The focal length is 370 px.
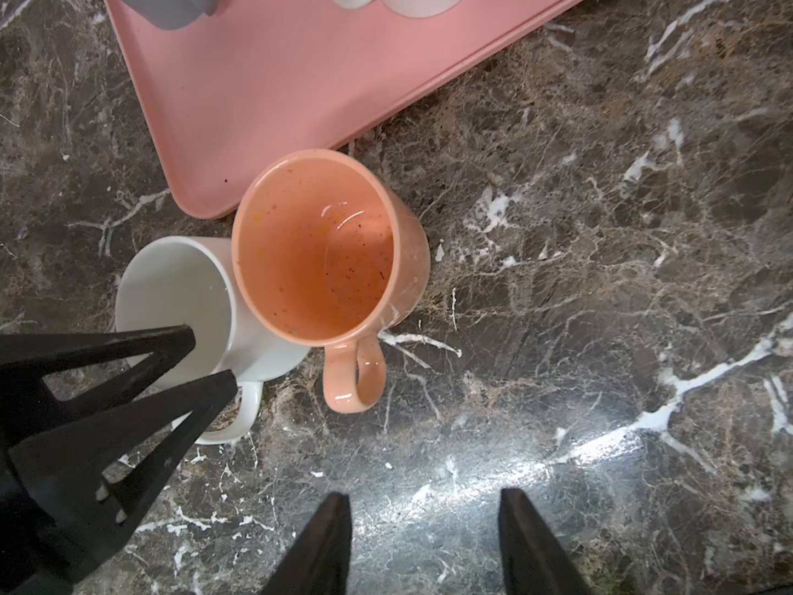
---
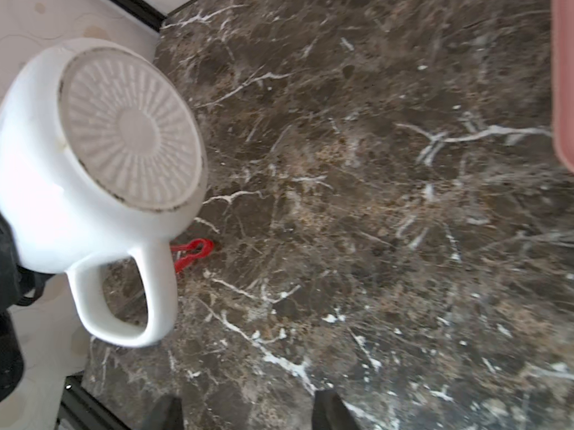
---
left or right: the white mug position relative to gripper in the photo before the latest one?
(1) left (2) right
(1) left
